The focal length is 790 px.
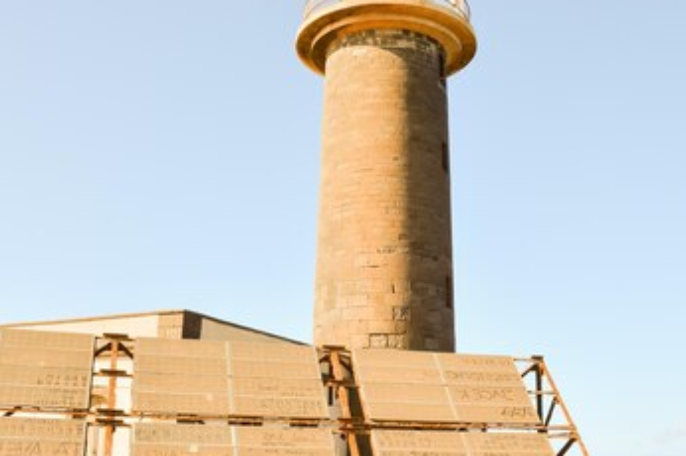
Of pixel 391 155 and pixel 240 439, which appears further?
pixel 391 155

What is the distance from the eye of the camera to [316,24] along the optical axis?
65.4 feet

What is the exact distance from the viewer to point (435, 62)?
777 inches

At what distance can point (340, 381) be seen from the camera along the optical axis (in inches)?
498

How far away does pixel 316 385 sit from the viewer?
12197 mm

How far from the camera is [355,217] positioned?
59.9 feet

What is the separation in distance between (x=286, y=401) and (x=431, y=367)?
109 inches

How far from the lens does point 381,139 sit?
18.5 metres

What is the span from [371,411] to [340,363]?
1331 millimetres

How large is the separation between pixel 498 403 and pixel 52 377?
695 cm

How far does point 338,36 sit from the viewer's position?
19919 millimetres

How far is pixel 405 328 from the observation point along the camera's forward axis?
1743 cm

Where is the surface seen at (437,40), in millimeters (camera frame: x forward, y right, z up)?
(19892, 2362, 4699)

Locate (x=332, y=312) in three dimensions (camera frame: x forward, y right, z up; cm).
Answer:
(1802, -25, -194)

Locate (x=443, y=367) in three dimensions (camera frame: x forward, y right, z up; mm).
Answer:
(13318, 1699, -2375)

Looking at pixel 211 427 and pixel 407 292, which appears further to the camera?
pixel 407 292

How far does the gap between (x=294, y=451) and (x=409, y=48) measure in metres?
11.3

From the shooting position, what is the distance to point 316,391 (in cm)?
1209

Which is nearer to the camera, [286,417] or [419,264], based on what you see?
[286,417]

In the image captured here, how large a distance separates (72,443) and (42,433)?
474 millimetres

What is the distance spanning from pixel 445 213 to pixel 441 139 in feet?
6.10
